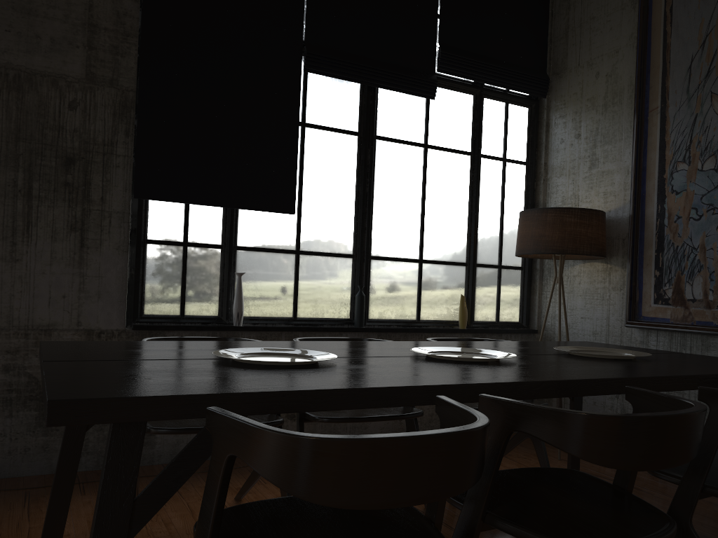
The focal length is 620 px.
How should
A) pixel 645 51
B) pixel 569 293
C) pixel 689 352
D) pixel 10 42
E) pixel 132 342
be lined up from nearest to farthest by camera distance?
pixel 132 342 → pixel 10 42 → pixel 689 352 → pixel 645 51 → pixel 569 293

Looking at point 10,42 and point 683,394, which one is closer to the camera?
point 10,42

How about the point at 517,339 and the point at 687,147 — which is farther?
the point at 517,339

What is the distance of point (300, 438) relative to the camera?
137 cm

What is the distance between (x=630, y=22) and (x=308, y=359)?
4.48 meters

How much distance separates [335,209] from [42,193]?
85.8 inches

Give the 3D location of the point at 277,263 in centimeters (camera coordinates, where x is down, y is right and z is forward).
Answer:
(-21, -65, 495)

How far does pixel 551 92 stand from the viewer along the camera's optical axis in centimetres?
611

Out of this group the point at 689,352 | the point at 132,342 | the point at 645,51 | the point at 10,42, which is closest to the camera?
the point at 132,342

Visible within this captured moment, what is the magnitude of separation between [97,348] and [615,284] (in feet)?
14.0

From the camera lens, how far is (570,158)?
5858mm

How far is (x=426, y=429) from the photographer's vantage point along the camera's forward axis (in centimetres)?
552

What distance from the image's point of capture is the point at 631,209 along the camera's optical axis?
5.09 m

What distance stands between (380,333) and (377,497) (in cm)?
387

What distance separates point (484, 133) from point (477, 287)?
146 centimetres

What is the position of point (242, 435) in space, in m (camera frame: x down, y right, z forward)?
(0.35, -0.28, 1.50)

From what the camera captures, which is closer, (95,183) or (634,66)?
(95,183)

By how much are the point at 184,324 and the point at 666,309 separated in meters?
3.69

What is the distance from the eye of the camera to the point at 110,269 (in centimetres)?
427

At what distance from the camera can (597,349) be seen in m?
3.78

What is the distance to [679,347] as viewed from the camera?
15.8 ft

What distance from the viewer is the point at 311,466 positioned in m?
1.37

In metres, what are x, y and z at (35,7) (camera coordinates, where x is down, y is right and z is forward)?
(-1.83, -2.10, 4.03)
